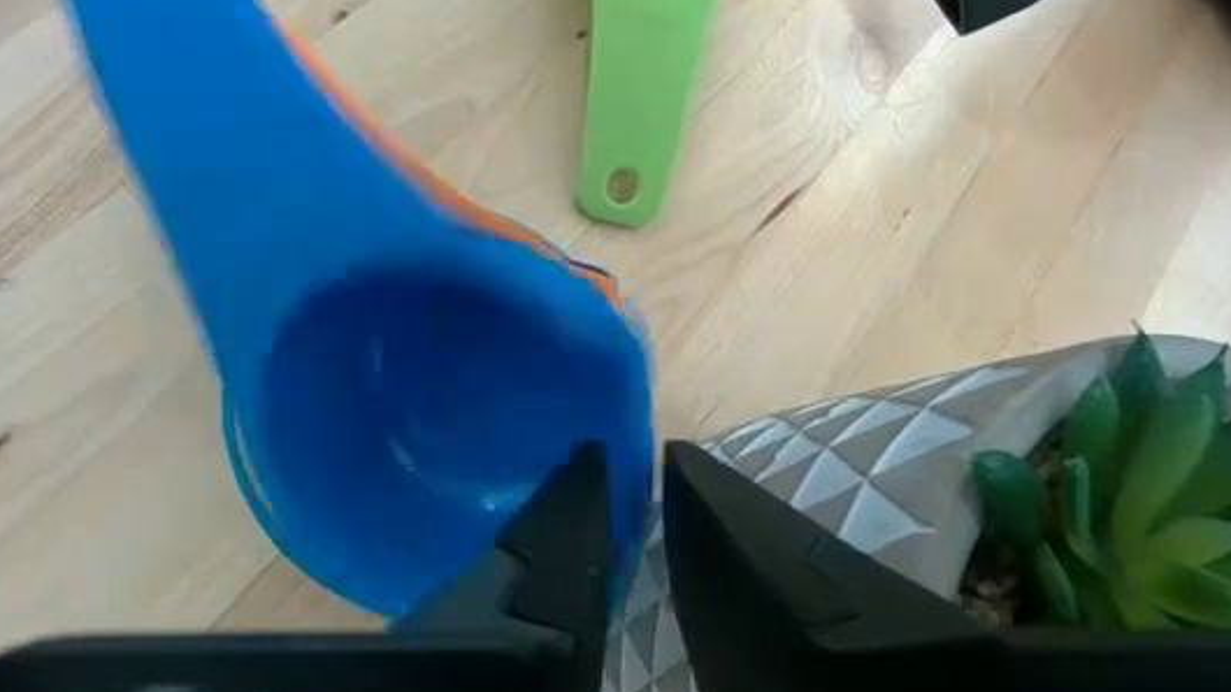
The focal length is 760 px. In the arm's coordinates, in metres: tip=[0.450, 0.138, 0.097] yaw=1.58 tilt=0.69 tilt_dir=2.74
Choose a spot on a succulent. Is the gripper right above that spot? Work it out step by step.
Succulent: pixel (1150, 521)
Going straight down, the gripper lands at: (487, 525)
Offset right in the image ≈ 0.056 m
Offset up in the image ≈ -0.006 m
Image right, in the arm's axes = (cos(yaw), sin(yaw)) = (cos(1.58), sin(1.58)) = (-0.009, 1.000)
Image up, in the arm's axes = (-sin(yaw), cos(yaw)) = (-1.000, -0.009)
Move = offset right × image right + offset up × image up = 0.056 × (-0.009, 1.000) + (-0.006) × (-1.000, -0.009) = (0.005, 0.056) m
Goal = tip + move = (0.450, 0.138) + (0.005, 0.056) = (0.455, 0.194) m
Distance to move = √(0.005² + 0.056²) = 0.056 m
Lined up (within 0.02 m)? 0.056 ≥ 0.02, so no
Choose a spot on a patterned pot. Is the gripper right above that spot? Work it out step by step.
Patterned pot: pixel (860, 458)
Going straight down, the gripper lands at: (487, 525)
Offset right in the image ≈ 0.038 m
Offset up in the image ≈ 0.006 m
Image right, in the arm's axes = (cos(yaw), sin(yaw)) = (cos(1.58), sin(1.58)) = (-0.009, 1.000)
Image up, in the arm's axes = (-sin(yaw), cos(yaw)) = (-1.000, -0.009)
Move = offset right × image right + offset up × image up = 0.038 × (-0.009, 1.000) + 0.006 × (-1.000, -0.009) = (-0.006, 0.038) m
Goal = tip + move = (0.450, 0.138) + (-0.006, 0.038) = (0.444, 0.176) m
Distance to move = √((-0.006)² + 0.038²) = 0.038 m
Lined up (within 0.02 m)? 0.038 ≥ 0.02, so no
